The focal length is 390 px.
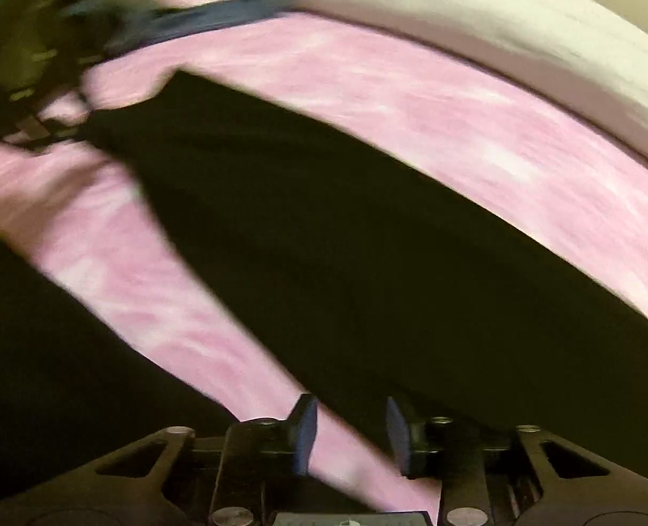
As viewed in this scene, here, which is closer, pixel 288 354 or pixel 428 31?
pixel 288 354

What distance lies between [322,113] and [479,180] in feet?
0.559

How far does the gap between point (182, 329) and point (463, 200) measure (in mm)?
243

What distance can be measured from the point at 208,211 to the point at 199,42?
0.399 m

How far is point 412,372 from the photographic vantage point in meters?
0.223

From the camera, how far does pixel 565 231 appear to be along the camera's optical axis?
0.310 m

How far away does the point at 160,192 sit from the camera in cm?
30.5

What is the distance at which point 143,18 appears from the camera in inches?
22.22

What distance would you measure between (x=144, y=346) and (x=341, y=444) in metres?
0.134

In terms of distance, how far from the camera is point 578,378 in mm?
223

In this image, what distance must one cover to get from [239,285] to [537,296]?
0.217m

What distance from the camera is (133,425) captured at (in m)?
0.189

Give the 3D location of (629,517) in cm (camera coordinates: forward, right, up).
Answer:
(4.0, 5.1, -4.1)

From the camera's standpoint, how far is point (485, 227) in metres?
0.300

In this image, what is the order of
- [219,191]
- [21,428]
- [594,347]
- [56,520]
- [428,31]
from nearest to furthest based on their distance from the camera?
[56,520], [21,428], [594,347], [219,191], [428,31]

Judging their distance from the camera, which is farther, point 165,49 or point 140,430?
point 165,49

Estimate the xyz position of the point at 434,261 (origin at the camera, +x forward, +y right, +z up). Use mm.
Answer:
(275, 79, 2)

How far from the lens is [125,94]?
0.420 meters

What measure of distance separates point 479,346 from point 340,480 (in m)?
0.124

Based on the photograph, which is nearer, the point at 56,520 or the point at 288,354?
the point at 56,520

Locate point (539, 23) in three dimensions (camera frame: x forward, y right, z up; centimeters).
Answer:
(42.0, 29.8, 35.3)

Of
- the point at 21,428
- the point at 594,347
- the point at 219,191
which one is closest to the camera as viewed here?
the point at 21,428

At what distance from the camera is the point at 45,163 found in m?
0.336
